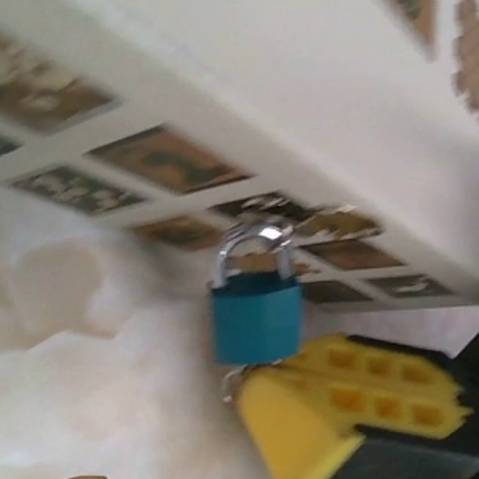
Q: open gripper how much for the padlock? Round it.
A: ~2 cm.
